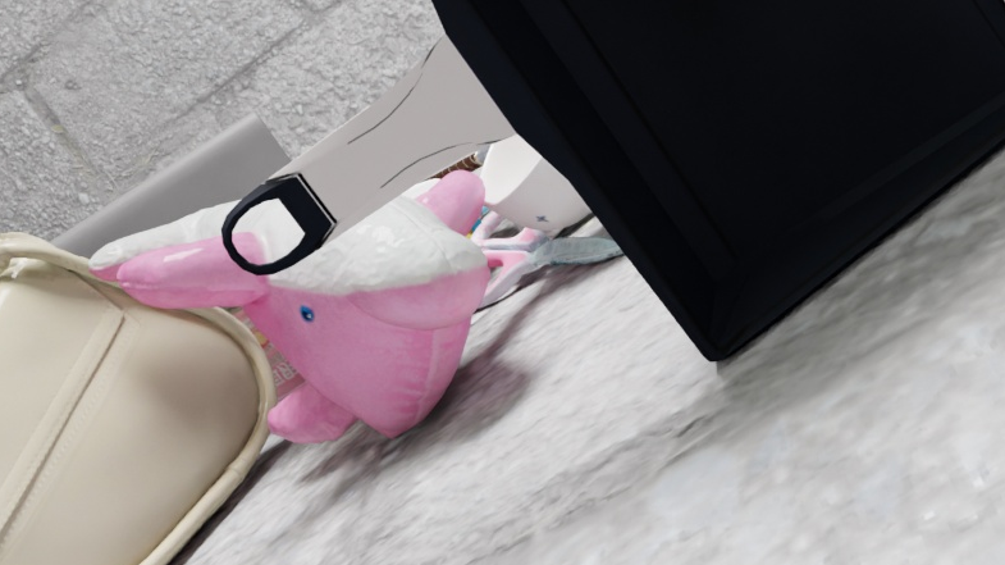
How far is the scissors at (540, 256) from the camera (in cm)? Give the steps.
Edges: (480, 305), (621, 251)
Real size across the view ≈ 8.4 cm
Apparent size = sqrt((621 - 480)^2 + (305 - 251)^2) = 151 px
Focal length ≈ 1170 px
Distance from the camera = focal length * real size / apparent size = 1170 * 8.4 / 151 = 65.1 cm
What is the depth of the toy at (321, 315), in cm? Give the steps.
Edges: (89, 260), (483, 204)
Real size across the view ≈ 19.7 cm
Apparent size = sqrt((483 - 89)^2 + (260 - 204)^2) = 398 px
Distance from the camera = focal length * real size / apparent size = 1170 * 19.7 / 398 = 57.9 cm
